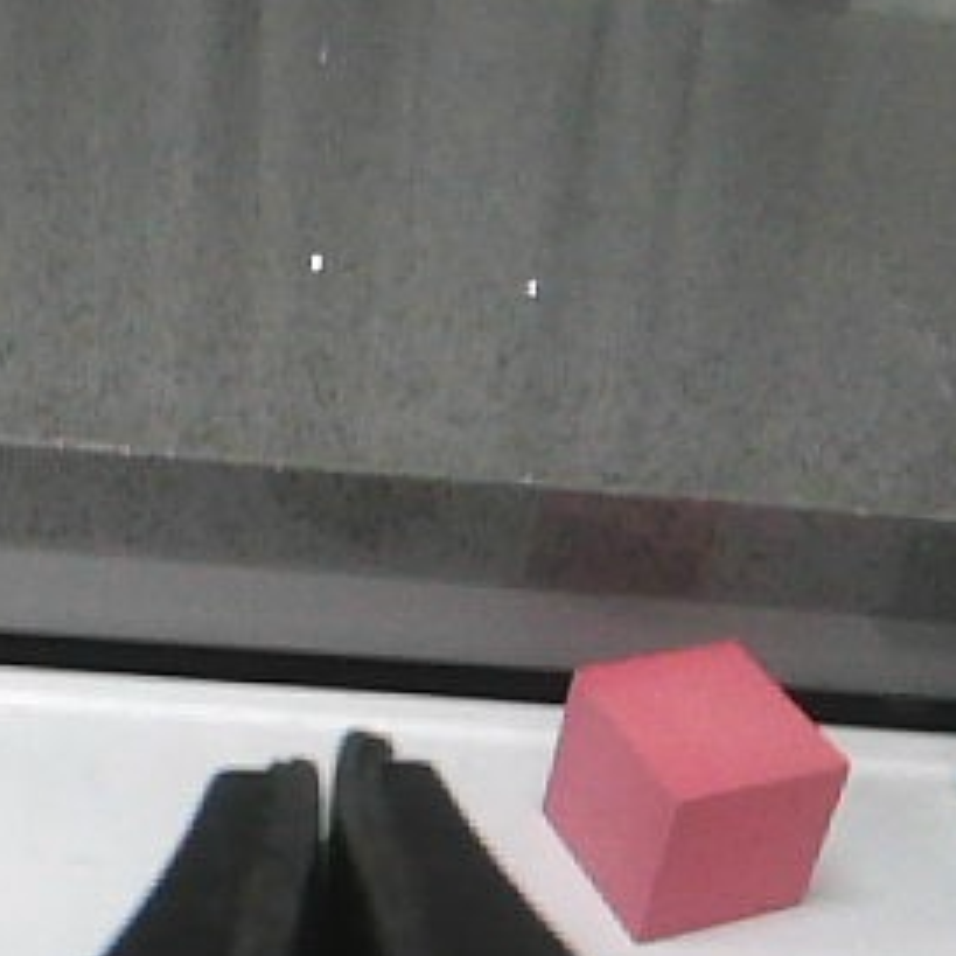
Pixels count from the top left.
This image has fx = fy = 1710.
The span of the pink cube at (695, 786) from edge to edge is 9.3 centimetres.
